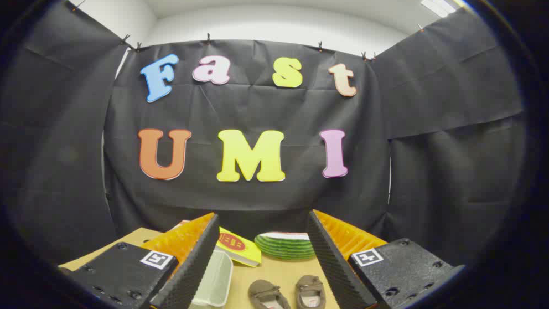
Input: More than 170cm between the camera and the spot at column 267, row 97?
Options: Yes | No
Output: No
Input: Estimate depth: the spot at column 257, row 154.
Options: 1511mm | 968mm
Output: 968mm
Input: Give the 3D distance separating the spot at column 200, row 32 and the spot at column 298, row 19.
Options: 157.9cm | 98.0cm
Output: 98.0cm
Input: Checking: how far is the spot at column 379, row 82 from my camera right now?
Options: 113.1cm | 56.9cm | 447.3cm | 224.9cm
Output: 113.1cm
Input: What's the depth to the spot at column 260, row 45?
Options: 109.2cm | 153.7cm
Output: 109.2cm
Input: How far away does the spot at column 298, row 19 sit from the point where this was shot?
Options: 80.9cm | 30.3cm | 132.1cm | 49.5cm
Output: 132.1cm
